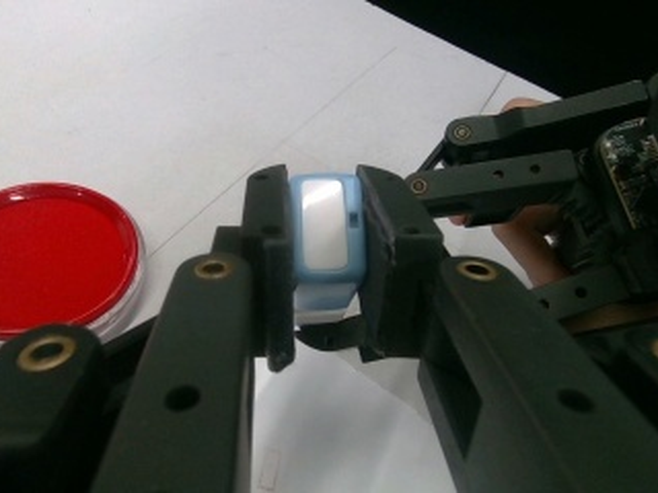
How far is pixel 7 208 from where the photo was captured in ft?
0.578

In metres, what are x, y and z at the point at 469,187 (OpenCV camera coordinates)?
(0.042, -0.018, 0.138)

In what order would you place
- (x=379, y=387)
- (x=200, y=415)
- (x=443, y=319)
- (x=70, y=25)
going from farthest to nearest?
(x=70, y=25) > (x=379, y=387) > (x=443, y=319) > (x=200, y=415)

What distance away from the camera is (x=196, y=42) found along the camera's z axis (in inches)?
12.34

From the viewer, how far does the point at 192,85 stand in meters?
0.283

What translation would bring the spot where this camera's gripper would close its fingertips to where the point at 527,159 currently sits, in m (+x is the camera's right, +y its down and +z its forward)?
(0.064, -0.021, 0.030)

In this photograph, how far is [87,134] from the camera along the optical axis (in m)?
0.231

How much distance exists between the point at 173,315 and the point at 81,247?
0.138 m

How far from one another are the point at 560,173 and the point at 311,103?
8.10 inches

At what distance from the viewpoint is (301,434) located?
6.86 inches

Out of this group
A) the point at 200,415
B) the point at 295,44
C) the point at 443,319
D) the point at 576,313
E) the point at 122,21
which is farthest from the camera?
the point at 295,44

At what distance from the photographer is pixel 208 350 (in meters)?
0.059

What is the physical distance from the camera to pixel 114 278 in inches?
6.82

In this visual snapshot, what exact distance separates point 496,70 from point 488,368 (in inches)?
16.77

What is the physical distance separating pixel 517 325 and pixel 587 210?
0.286 feet

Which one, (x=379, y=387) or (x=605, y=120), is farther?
(x=379, y=387)

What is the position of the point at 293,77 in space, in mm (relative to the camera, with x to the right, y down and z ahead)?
(-27, -123, 322)

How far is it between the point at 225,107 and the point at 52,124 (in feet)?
0.329

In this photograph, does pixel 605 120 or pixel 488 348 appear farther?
pixel 605 120

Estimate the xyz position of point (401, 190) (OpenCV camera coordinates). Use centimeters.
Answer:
(1.6, -1.3, 10.2)

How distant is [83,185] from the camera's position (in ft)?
0.693

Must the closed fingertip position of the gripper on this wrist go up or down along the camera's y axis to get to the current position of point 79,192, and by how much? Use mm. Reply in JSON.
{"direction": "up", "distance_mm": 20}

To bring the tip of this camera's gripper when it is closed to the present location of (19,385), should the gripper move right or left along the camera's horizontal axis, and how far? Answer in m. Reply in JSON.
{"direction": "left", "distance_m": 0.033}

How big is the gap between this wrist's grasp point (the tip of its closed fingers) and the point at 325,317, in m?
0.031

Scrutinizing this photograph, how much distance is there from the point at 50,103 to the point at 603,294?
0.271 meters

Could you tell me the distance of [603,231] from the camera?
13.4cm

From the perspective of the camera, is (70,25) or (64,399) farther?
(70,25)
